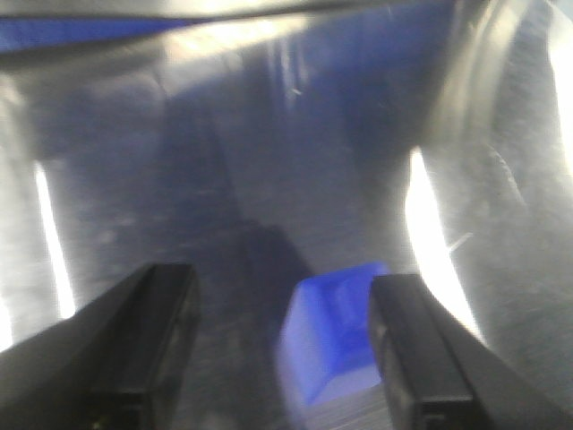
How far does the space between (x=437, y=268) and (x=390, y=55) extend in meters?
0.248

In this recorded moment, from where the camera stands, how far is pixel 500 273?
0.307 m

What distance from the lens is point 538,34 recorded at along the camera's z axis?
50.6 centimetres

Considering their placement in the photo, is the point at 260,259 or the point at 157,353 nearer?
the point at 157,353

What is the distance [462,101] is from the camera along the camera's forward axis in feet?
1.373

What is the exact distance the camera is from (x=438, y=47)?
0.472 meters

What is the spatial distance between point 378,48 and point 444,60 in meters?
0.069

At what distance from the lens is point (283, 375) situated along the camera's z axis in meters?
0.248

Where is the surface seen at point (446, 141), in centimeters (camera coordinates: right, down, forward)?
(14.6, -4.7, 38.3)

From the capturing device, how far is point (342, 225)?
0.318 meters

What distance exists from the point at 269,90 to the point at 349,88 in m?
0.077

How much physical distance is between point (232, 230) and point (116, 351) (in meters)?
0.221

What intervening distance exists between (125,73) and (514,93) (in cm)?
36.7

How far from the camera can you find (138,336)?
89mm

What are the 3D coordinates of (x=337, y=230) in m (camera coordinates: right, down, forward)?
(0.044, 0.025, 0.314)

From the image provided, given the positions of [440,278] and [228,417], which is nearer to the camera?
[228,417]

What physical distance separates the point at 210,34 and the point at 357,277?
0.324m

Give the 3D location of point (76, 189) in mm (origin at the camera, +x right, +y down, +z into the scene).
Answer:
(-141, -5, 313)

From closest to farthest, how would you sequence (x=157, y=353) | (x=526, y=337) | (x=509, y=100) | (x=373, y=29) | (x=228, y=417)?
(x=157, y=353), (x=228, y=417), (x=526, y=337), (x=509, y=100), (x=373, y=29)

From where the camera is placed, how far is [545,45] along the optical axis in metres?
0.494

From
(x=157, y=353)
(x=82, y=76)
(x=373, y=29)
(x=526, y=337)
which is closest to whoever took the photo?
(x=157, y=353)

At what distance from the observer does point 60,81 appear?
1.252 ft

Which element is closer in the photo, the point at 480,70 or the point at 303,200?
the point at 303,200
